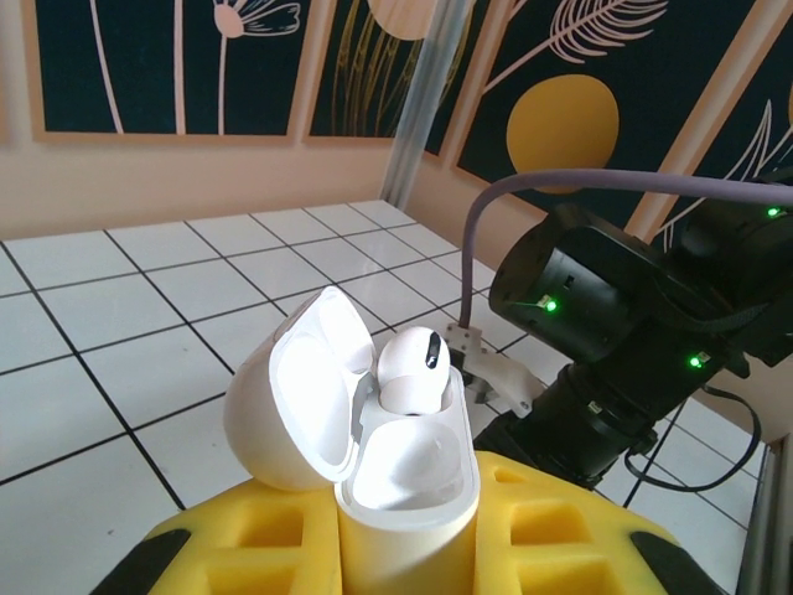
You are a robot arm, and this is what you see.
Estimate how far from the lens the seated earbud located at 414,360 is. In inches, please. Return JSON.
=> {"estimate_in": 3.9}
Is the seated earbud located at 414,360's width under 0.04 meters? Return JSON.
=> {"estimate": true}
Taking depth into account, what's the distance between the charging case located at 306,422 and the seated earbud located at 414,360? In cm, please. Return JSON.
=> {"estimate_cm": 3.4}
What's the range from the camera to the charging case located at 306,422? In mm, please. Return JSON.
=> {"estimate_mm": 69}
